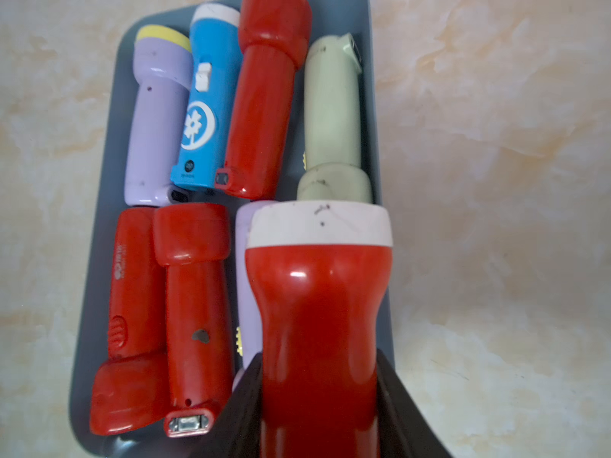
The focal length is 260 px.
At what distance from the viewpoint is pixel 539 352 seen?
5.51 inches

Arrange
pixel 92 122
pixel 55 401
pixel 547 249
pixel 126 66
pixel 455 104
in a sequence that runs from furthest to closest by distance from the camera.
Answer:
pixel 92 122
pixel 55 401
pixel 126 66
pixel 455 104
pixel 547 249

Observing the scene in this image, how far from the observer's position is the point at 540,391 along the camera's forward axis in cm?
13.7

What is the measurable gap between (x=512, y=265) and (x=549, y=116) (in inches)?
3.74

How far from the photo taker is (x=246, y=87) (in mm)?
163

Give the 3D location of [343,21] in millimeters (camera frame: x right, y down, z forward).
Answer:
(28, -141, 182)

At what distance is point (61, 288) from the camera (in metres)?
0.238

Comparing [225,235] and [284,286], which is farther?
[225,235]

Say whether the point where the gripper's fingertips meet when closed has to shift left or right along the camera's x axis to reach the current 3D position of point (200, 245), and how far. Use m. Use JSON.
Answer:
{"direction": "left", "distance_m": 0.071}

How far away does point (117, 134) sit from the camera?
0.192 meters

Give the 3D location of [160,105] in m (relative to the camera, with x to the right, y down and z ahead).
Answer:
(-0.100, -0.080, 0.183)

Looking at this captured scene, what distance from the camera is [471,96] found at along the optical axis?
169mm

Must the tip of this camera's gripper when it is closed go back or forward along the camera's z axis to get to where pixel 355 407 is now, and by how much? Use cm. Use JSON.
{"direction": "back", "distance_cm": 2.0}

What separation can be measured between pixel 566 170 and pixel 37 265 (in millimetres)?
421

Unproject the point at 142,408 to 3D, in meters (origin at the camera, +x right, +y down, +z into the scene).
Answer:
(-0.091, 0.094, 0.153)

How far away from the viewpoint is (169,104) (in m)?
0.183

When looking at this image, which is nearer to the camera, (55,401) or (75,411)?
(75,411)

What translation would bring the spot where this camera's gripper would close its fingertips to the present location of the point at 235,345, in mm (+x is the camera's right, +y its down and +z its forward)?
(-53, 24, 80)

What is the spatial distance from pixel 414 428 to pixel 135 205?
19.9 centimetres

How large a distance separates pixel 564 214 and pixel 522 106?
0.071 m

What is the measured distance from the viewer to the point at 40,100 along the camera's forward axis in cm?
28.4

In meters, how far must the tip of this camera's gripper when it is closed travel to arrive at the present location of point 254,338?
0.058

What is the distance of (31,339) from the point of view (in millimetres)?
237

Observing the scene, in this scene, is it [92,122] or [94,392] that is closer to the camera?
[94,392]

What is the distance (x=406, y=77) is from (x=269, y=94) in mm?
102

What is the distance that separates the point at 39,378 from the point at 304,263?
11.28 inches

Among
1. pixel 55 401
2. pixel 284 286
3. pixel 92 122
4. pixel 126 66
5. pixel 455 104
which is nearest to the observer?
pixel 284 286
